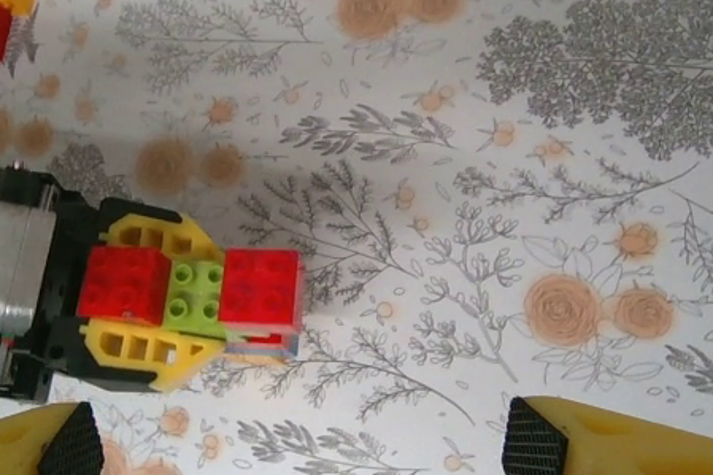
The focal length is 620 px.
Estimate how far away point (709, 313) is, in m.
0.323
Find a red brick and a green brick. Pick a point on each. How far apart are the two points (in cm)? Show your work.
Red brick: at (124, 285), depth ≈ 26.8 cm
Green brick: at (199, 294), depth ≈ 28.0 cm
Offset across the image ≈ 3.1 cm
Depth offset = 28.0 − 26.8 = 1.2 cm
Straight-line distance = √(offset across the image² + depth offset²) = √(3.1² + 1.2²) = 3.3 cm
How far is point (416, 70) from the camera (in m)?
0.390
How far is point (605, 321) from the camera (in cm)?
33.4
